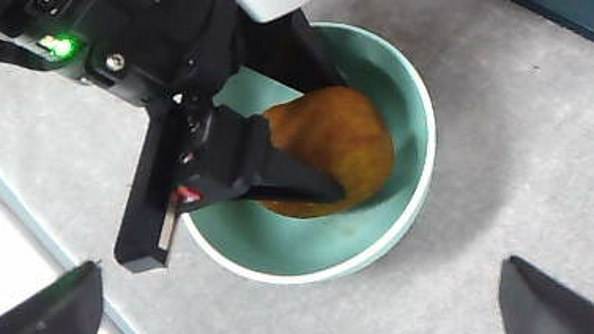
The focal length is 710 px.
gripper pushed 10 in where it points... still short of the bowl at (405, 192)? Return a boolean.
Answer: False
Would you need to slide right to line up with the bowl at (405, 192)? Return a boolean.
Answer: True
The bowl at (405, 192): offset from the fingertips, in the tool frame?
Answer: 1.8 in to the right; 3.0 in down; 6.9 in forward
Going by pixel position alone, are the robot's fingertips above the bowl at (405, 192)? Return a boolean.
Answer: False
